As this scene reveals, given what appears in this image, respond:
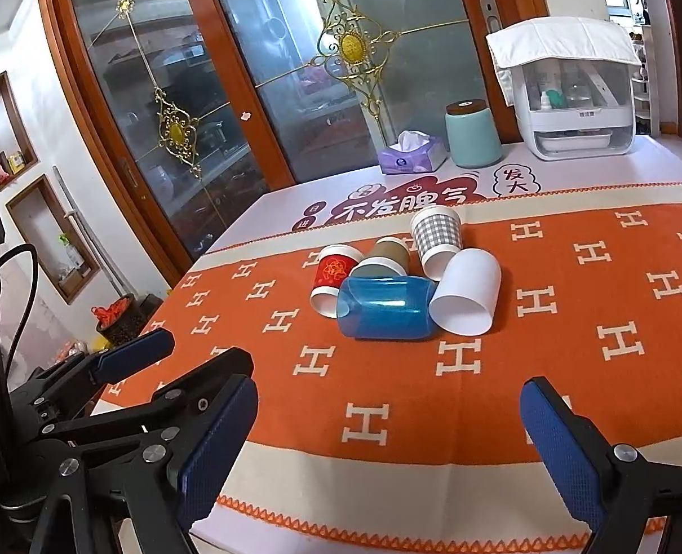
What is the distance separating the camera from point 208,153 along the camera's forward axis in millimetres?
1143

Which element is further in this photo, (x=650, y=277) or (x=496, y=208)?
(x=496, y=208)

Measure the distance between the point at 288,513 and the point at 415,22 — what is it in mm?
965

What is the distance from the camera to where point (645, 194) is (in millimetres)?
405

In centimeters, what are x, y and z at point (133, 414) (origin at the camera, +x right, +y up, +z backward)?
(-7.8, -4.8, -10.3)

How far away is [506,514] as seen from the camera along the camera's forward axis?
0.199 metres

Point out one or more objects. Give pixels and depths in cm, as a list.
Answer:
- white cup (467, 291): 33.3 cm
- red paper cup (333, 279): 44.8 cm
- checked cup (436, 240): 42.4 cm
- brown cup (384, 258): 42.5 cm
- blue plastic cup (386, 307): 37.5 cm

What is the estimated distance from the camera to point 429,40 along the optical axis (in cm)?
69.1

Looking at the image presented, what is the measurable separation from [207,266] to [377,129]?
0.577 m

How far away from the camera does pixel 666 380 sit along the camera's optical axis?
0.669ft

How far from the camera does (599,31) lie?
39.8 centimetres

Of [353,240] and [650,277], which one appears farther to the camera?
[353,240]

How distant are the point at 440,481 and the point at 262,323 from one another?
36.1 centimetres

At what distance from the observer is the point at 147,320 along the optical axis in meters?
1.572

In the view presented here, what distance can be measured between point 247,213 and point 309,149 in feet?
0.866

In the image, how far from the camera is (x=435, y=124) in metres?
0.848

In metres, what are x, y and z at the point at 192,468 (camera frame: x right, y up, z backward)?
(-0.038, -0.046, -0.070)

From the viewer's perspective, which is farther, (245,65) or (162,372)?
(245,65)
